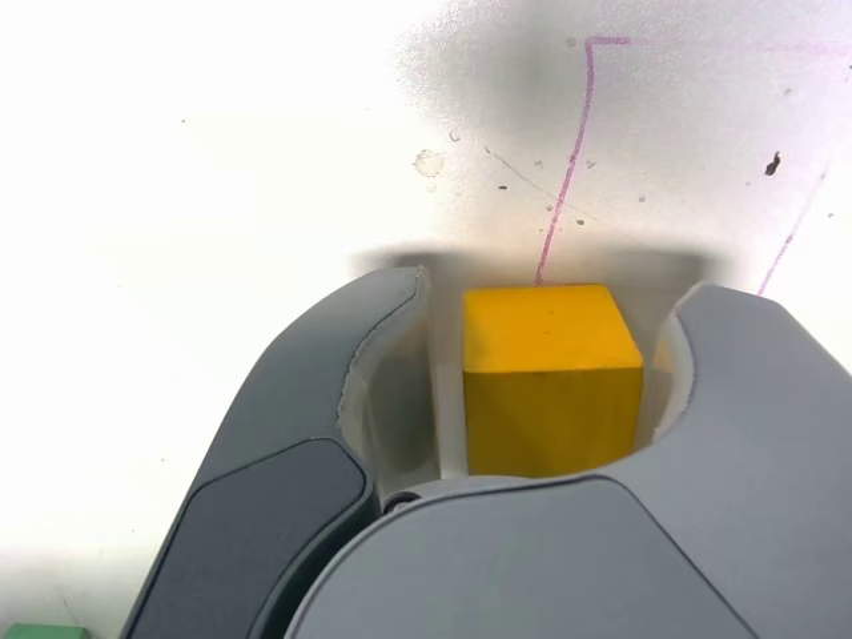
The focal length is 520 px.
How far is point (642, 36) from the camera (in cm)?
11.6
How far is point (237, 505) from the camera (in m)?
0.068
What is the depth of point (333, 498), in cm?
6.7
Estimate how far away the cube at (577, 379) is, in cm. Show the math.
True size ≈ 4.0 cm
Edges: (463, 383), (643, 378)
Size in pixels = √((643 − 463)² + (383 − 378)²) = 180 px
Depth = focal length × true size ÷ size in pixels = 520 × 4.0 ÷ 180 = 11.6 cm
